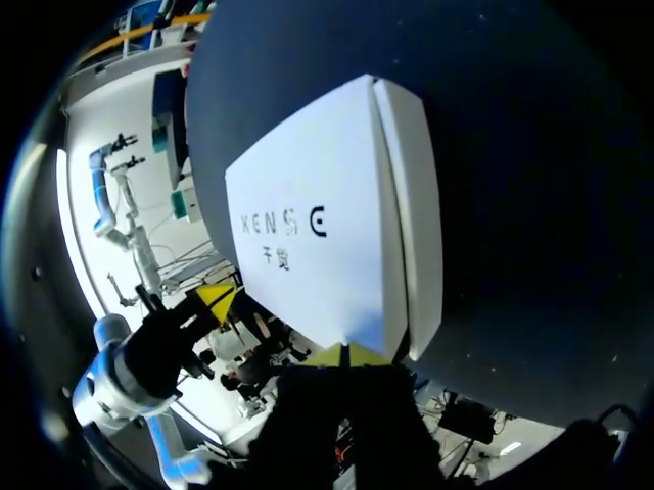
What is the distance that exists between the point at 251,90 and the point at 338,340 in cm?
26.9

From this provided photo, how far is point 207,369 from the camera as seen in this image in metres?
0.189

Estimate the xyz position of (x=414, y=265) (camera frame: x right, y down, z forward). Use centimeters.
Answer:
(3.1, 0.2, 8.9)

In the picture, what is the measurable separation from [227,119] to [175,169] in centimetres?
119.4

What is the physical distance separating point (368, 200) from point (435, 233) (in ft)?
0.149

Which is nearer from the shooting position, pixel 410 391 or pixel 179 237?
pixel 410 391

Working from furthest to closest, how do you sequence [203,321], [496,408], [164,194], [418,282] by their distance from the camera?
[164,194]
[203,321]
[496,408]
[418,282]

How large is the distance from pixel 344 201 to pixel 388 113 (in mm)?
42

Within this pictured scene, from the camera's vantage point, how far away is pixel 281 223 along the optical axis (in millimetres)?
131

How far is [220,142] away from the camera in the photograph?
0.921ft

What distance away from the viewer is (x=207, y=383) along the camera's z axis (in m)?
2.662

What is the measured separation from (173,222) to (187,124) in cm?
255.1

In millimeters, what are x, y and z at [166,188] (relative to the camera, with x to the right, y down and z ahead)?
(-2367, -986, 2036)

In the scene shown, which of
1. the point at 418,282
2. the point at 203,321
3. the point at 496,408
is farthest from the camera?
the point at 203,321

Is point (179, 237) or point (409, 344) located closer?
point (409, 344)

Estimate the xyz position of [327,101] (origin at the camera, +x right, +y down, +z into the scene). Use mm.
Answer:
(-7, -75, 80)

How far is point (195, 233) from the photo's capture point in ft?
8.228

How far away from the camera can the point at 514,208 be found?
0.076 m

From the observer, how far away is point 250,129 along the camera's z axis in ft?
0.664

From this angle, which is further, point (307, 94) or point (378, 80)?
point (307, 94)

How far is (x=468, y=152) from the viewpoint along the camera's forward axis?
0.269 ft

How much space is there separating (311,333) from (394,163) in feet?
0.374

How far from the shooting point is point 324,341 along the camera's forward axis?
0.128 meters
